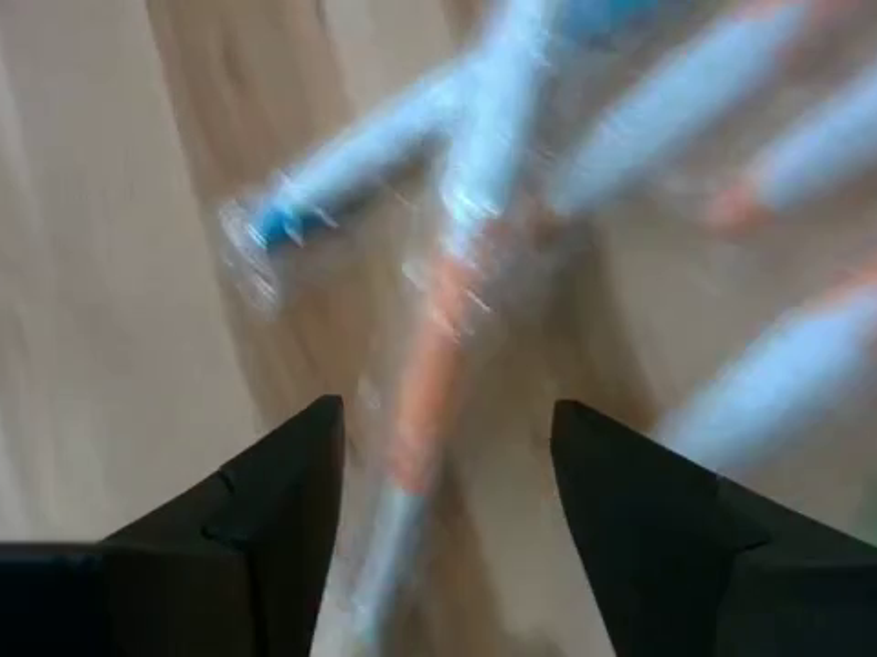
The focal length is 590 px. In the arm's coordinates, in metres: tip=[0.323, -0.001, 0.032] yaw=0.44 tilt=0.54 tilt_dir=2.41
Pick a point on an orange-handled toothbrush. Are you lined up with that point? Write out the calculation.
Orange-handled toothbrush: pixel (422, 395)
Spot straight below the gripper: (468, 434)
Gap right in the picture ≈ -0.009 m
Gap up in the picture ≈ 0.009 m
Picture right, in the arm's axes = (cos(yaw), sin(yaw)) = (cos(0.44), sin(0.44)) = (0.905, 0.426)
Picture up, in the arm's axes = (-sin(yaw), cos(yaw)) = (-0.426, 0.905)
Move = gap right × picture right + gap up × picture up = -0.009 × (0.905, 0.426) + 0.009 × (-0.426, 0.905) = (-0.012, 0.004) m
Goal = tip + move = (0.323, -0.001) + (-0.012, 0.004) = (0.311, 0.003) m
Length of the move = √((-0.012)² + 0.004²) = 0.013 m
Lined up (within 0.02 m)? 0.013 < 0.02, so yes
